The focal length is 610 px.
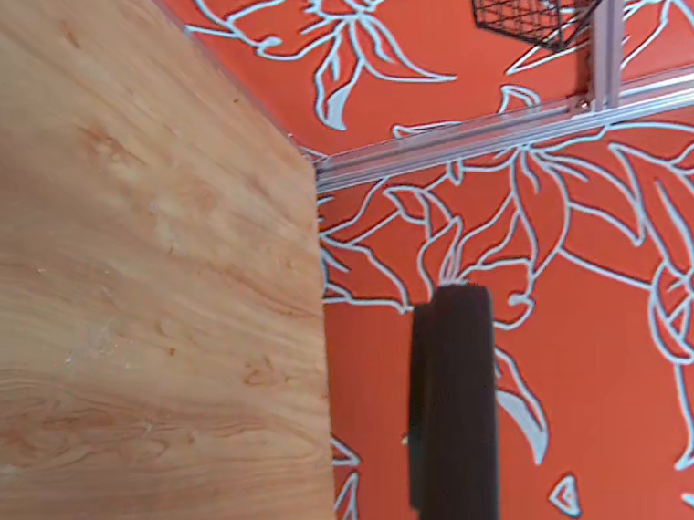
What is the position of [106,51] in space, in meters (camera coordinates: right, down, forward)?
(-0.171, -0.143, 0.479)

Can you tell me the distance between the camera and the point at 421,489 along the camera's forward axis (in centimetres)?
7.4

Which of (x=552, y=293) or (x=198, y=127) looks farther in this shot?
(x=552, y=293)

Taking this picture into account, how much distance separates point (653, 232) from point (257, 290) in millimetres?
475

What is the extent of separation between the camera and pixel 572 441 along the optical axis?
0.692 m

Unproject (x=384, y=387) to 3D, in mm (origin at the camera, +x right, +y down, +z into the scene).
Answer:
(54, 154, 796)

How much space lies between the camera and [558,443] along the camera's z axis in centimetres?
69.7

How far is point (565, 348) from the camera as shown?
28.38 inches

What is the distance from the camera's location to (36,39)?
16.47 inches

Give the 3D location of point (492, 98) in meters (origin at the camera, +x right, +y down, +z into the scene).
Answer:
(0.189, -0.194, 0.766)

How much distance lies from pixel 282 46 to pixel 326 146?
0.206m

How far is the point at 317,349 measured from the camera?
2.411 ft

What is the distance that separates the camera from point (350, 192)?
88.9cm

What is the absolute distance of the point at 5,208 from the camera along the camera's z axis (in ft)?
1.222

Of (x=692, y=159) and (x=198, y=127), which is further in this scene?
(x=692, y=159)

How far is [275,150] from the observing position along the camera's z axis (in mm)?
726

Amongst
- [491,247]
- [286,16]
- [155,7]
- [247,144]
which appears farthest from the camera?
[491,247]

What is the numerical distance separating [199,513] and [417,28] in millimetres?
478

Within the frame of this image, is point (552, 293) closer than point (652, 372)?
No

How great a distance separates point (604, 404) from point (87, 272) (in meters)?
0.559

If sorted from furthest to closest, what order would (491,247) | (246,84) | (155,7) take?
(491,247)
(246,84)
(155,7)

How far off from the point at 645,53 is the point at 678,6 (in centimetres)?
7.2

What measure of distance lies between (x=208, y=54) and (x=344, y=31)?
13.8 centimetres
